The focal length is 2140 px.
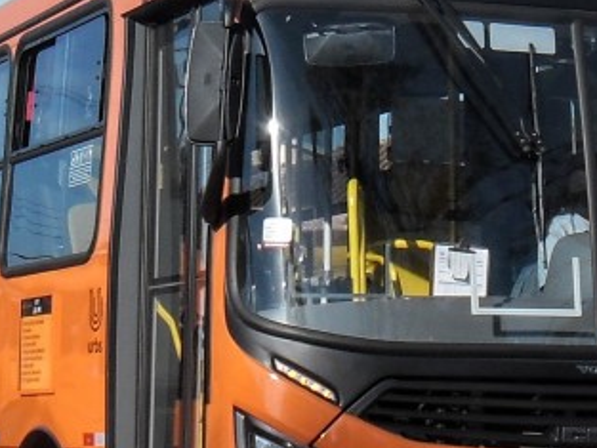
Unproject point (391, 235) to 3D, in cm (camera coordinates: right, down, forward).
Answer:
(32, 4, 742)

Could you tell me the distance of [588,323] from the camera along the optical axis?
7434 mm

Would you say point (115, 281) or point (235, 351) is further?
point (115, 281)

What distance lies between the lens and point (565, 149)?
7614 millimetres

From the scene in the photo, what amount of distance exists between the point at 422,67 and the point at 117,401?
78.9 inches

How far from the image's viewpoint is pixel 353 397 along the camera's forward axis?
7.17 meters

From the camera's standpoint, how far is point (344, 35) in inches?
297

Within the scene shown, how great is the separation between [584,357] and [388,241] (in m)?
0.78

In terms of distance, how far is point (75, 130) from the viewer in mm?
9372

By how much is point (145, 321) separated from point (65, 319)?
2.48 feet

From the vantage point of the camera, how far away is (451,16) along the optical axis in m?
7.62

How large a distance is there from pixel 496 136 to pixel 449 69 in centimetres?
29

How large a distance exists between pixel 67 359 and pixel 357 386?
2.30 metres

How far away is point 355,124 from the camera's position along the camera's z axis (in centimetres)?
749

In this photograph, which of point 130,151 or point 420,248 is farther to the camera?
point 130,151

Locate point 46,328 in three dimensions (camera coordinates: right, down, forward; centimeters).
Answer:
(-111, 46, 945)

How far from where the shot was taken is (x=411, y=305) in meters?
7.33

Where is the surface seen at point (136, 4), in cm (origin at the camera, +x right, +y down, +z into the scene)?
(-66, -90, 875)

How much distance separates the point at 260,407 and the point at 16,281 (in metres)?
2.95

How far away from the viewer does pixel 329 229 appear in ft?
24.3
